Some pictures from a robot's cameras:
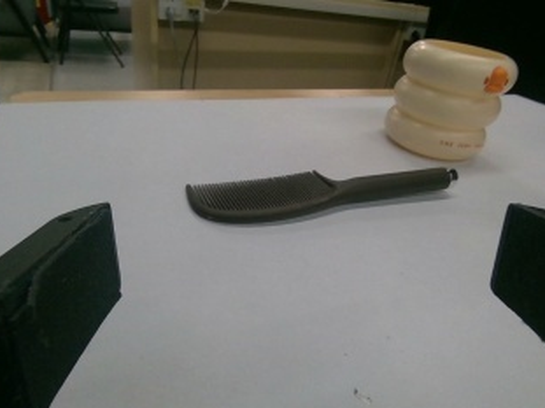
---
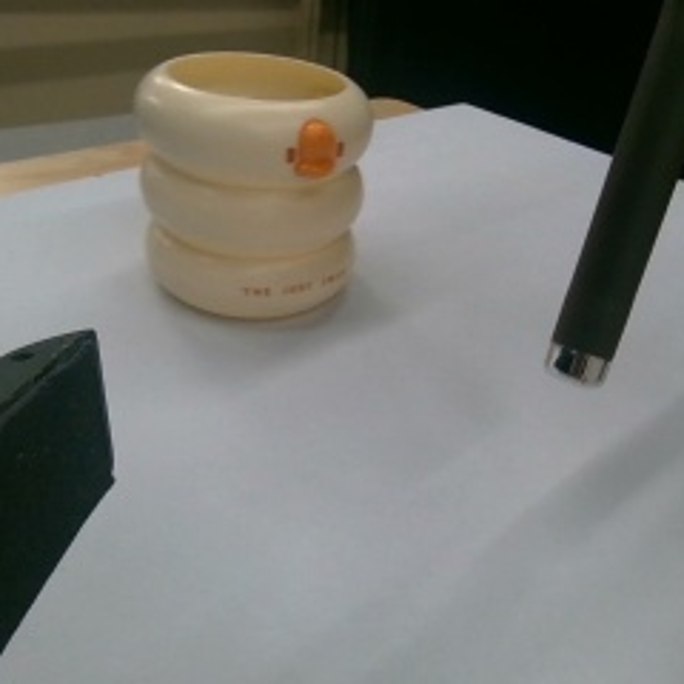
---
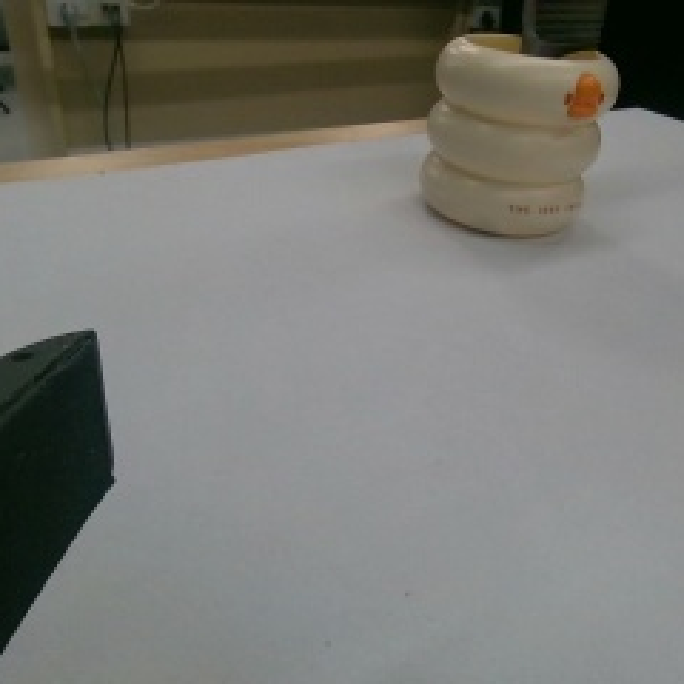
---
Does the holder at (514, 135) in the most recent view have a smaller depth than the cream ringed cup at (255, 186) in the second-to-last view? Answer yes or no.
No.
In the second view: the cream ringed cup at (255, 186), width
Roughly 9.7 centimetres.
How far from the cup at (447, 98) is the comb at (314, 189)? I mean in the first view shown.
Roughly 17.5 centimetres.
